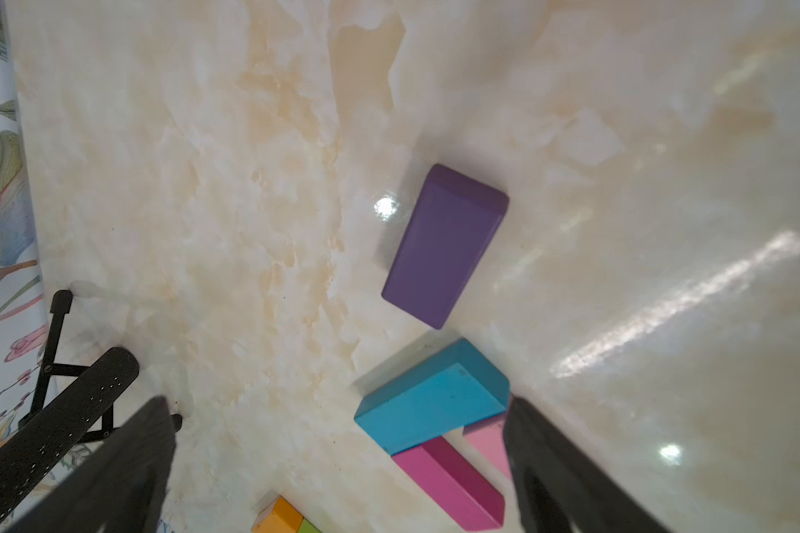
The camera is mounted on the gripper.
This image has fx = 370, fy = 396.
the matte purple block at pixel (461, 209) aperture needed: 1.1in.
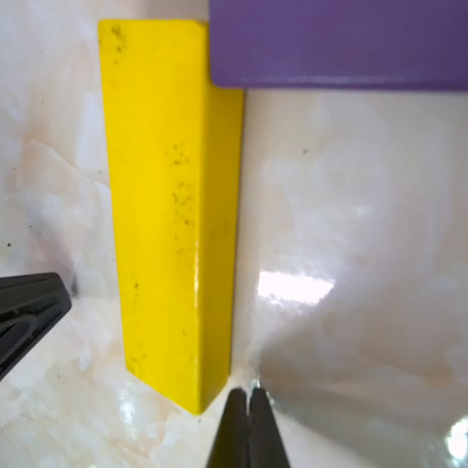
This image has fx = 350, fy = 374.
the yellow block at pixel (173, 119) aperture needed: 1.2in.
